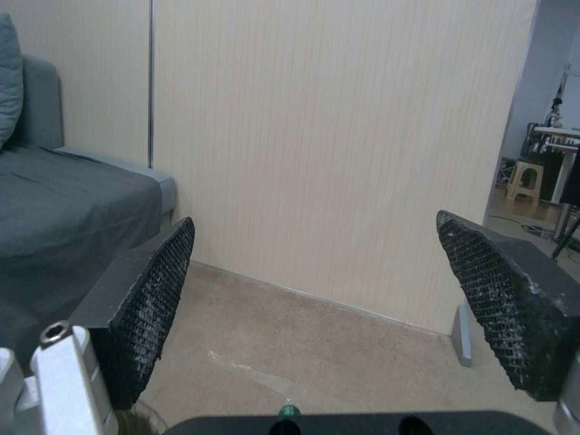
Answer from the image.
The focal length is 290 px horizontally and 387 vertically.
- range to the surface at 41,238: 66.6 cm.
- the surface at 428,193 z-depth: 104.4 cm.
- Euclidean the surface at 409,386–the surface at 428,193: 48.8 cm.
- depth reading for the surface at 447,170: 101.5 cm.
- the surface at 409,386 depth estimate: 88.9 cm.
- deeper object, the surface at 78,167 vs the surface at 521,58: The surface at 78,167.
- depth reading for the surface at 325,317: 111.3 cm.
- line length the surface at 78,167 to the surface at 521,58: 150.6 cm.
